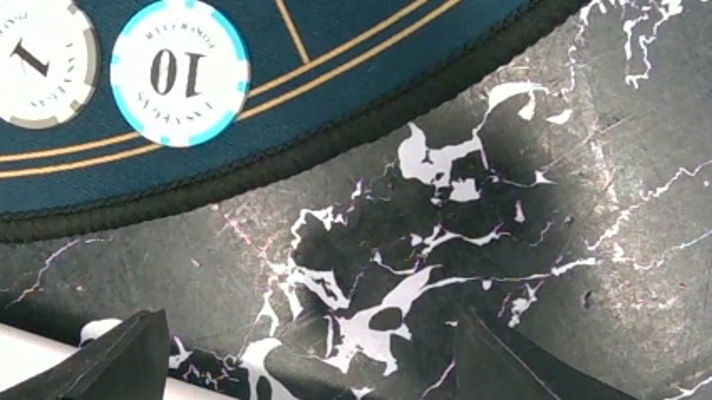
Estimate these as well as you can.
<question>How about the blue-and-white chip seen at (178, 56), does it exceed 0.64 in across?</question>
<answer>Yes</answer>
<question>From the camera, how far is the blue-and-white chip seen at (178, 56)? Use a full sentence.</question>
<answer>Looking through the camera, the blue-and-white chip seen at (178, 56) is about 20.0 cm away.</answer>
